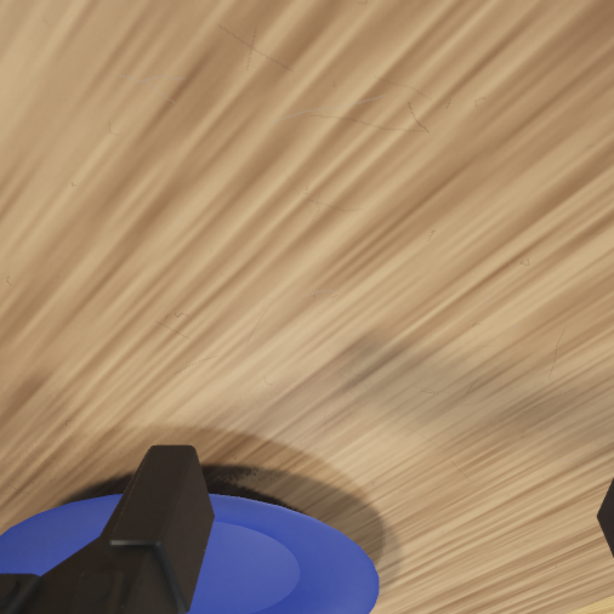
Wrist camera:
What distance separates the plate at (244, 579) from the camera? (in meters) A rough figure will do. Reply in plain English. Around 0.25 meters.
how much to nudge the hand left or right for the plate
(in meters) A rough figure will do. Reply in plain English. Estimate: 0.07 meters left.
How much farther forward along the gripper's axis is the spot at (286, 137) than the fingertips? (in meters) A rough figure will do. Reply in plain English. Roughly 0.05 meters ahead of the tips.
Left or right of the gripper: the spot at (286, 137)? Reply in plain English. Left, judging by the image.
